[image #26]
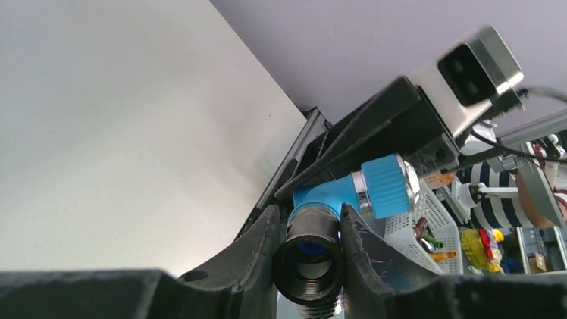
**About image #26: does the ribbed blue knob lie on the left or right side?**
right

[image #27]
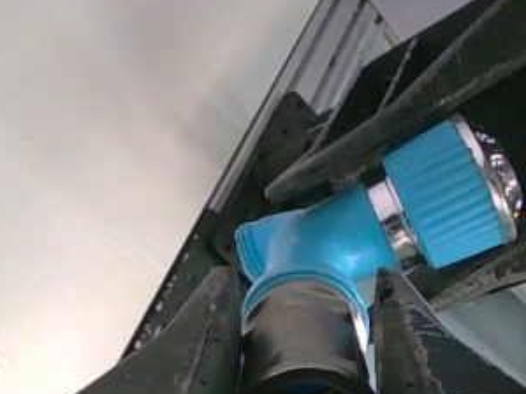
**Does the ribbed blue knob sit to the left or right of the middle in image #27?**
right

